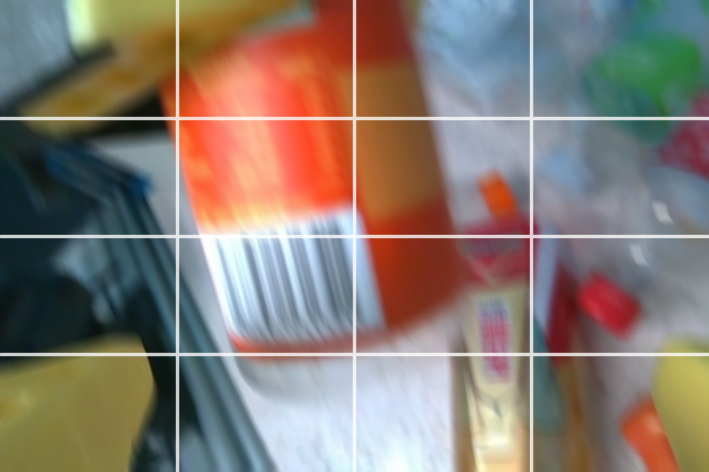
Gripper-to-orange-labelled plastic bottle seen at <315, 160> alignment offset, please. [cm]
left: 1.6, then up: 3.4
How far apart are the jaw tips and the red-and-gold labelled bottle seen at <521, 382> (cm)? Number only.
16.0
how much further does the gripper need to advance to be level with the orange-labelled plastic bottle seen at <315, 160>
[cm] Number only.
1.6
